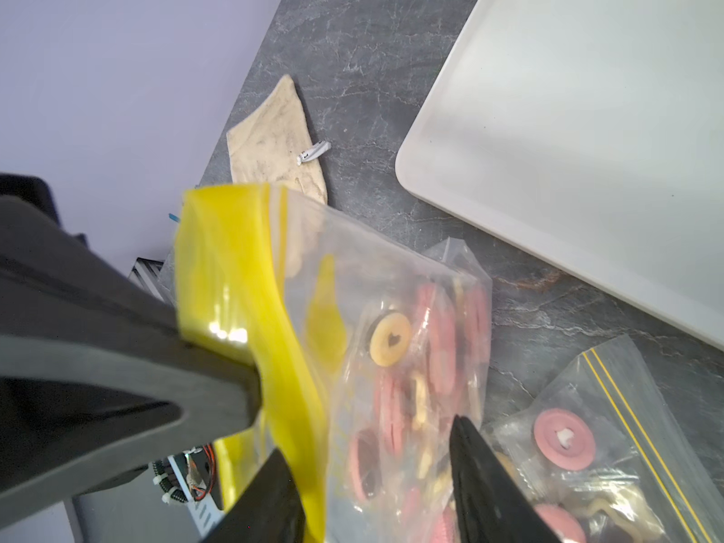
estimated 3D distance, pixel (149, 82) to pixel (160, 148)	8.4 centimetres.
pixel (702, 135) camera depth	17.8 centimetres.
distance camera to pixel (160, 148)	48.1 centimetres.
pixel (105, 120) vs pixel (400, 186) farther	Pixel (105, 120).
